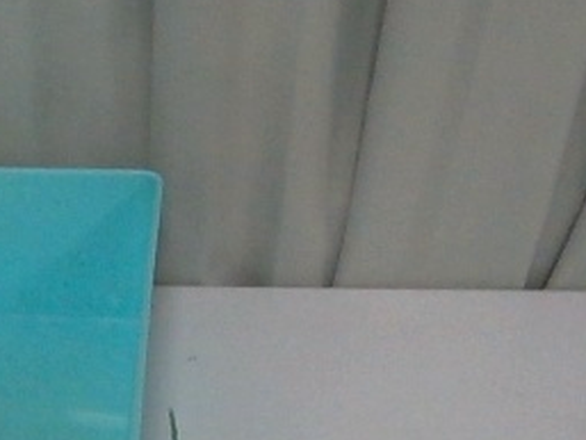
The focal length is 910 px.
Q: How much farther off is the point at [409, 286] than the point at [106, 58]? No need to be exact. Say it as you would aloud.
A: eleven centimetres
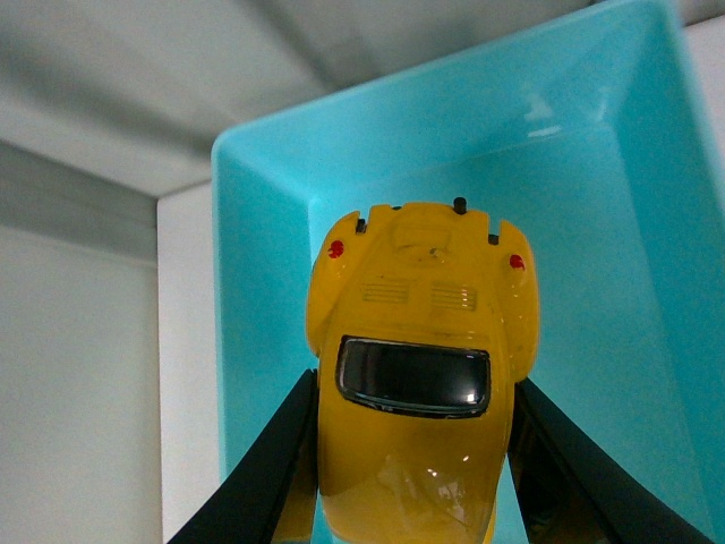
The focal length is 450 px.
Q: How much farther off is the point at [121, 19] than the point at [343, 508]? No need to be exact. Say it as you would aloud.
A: fourteen centimetres
